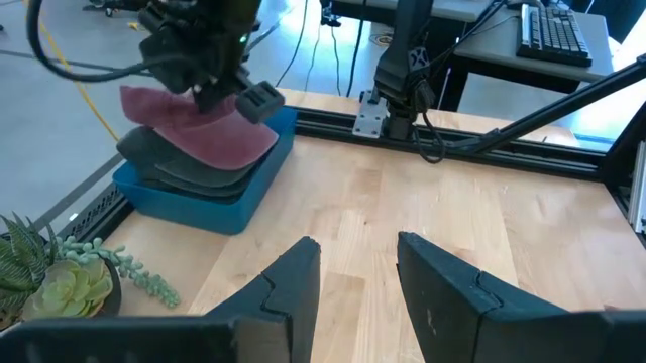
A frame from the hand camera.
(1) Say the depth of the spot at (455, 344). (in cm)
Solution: 6.8 centimetres
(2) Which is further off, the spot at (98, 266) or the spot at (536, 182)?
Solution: the spot at (536, 182)
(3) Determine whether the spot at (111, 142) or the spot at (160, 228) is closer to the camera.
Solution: the spot at (160, 228)
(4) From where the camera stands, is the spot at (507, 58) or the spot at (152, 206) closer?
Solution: the spot at (152, 206)
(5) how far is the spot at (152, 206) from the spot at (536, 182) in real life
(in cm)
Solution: 60.5 centimetres
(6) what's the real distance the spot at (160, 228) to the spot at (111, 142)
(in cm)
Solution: 196.9 centimetres
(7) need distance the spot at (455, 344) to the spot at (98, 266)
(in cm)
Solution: 35.9 centimetres
